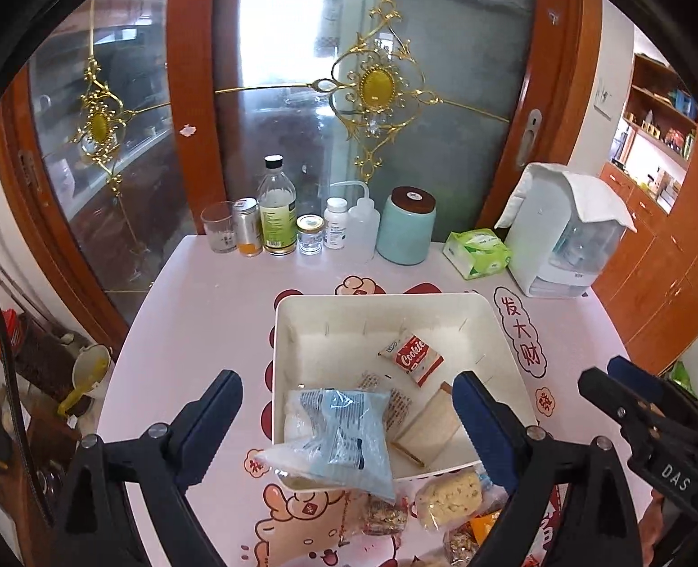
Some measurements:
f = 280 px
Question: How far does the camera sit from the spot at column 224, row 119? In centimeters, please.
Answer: approximately 43 centimeters

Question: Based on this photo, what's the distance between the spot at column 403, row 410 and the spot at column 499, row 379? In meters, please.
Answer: approximately 0.16 meters

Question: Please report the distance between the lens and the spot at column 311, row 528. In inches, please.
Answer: approximately 9 inches

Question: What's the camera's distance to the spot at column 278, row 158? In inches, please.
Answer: approximately 17 inches

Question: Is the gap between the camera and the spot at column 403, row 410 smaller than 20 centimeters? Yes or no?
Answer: no

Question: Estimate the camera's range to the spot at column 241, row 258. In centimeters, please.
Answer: approximately 54 centimeters

